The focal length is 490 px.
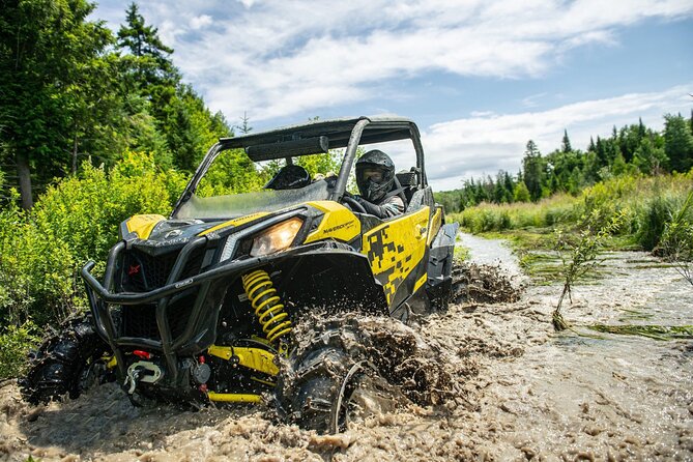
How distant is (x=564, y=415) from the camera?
2.89 metres

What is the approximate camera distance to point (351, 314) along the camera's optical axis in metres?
2.88

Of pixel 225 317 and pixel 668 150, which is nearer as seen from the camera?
pixel 225 317

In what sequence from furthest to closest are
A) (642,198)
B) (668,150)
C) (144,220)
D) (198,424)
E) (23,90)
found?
(668,150)
(23,90)
(642,198)
(144,220)
(198,424)

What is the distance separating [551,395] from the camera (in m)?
3.20

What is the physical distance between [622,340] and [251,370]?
335cm

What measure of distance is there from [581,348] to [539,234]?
1542 centimetres

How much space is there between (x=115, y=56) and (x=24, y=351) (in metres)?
18.5

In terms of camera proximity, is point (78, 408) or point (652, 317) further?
point (652, 317)

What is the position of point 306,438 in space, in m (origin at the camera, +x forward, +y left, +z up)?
(2.40, 0.20, -1.02)

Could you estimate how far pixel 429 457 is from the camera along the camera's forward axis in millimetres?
2383

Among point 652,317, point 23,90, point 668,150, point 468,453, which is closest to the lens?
point 468,453

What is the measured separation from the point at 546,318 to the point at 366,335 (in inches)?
132

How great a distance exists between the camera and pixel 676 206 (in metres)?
10.1

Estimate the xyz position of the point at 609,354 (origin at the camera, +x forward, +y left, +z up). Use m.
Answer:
(3.96, -2.14, -1.01)

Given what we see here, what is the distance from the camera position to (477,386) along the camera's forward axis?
331 centimetres

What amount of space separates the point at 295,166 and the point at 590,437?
10.8ft

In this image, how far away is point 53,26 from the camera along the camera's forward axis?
17719 millimetres

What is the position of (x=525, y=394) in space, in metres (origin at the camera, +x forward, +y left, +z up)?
(3.24, -1.19, -1.08)

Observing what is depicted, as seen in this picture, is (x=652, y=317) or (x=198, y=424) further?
(x=652, y=317)

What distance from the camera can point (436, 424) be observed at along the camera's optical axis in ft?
8.86

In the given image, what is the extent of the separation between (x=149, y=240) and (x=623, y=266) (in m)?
8.24

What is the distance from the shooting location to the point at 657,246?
9.71m
